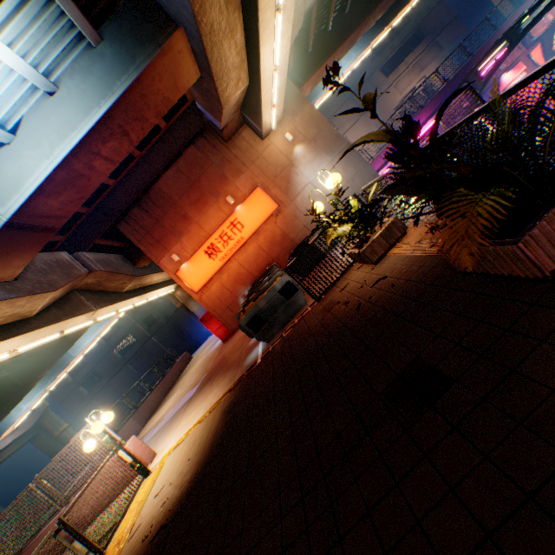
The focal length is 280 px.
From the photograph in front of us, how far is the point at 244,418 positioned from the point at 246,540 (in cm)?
244

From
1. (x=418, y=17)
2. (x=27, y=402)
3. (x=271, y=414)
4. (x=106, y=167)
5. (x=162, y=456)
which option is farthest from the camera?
(x=418, y=17)

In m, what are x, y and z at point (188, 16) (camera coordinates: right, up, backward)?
(-2.12, 6.25, -6.63)

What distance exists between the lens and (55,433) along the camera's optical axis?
30062 mm

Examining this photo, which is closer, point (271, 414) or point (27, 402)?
point (271, 414)

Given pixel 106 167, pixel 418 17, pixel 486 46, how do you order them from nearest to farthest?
pixel 106 167 < pixel 486 46 < pixel 418 17

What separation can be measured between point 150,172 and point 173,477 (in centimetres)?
1444

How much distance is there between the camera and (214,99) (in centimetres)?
1033

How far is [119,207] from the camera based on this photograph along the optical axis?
15.2 meters

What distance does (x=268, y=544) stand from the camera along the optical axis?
2.53 m

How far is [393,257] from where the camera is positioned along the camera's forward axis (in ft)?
17.7

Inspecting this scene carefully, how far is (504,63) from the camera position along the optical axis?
19.4m

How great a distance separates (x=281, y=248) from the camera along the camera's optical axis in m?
15.7

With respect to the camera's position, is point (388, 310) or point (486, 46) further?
point (486, 46)

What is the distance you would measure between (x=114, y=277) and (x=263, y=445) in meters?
15.7

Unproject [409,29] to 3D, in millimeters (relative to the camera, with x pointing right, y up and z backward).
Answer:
(18407, 34581, -38625)

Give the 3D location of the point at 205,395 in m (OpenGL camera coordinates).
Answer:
(-2.48, -4.05, -9.49)

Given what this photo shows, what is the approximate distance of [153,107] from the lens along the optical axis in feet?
29.1

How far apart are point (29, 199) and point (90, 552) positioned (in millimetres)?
10337

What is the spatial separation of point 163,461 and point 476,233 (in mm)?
8667

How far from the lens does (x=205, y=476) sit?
4.67m

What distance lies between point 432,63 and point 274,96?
41.7 m

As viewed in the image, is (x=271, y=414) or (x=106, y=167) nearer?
(x=271, y=414)
